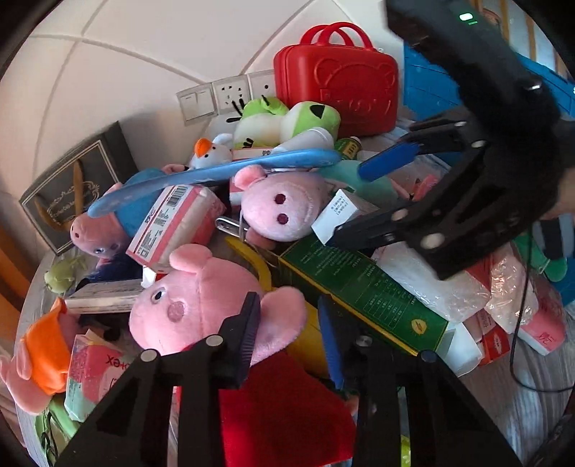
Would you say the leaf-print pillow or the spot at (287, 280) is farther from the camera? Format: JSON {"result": null}
The long blue shoehorn seen at (216, 172) is how far from the camera? Measure in millimeters. Format: JSON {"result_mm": 218}
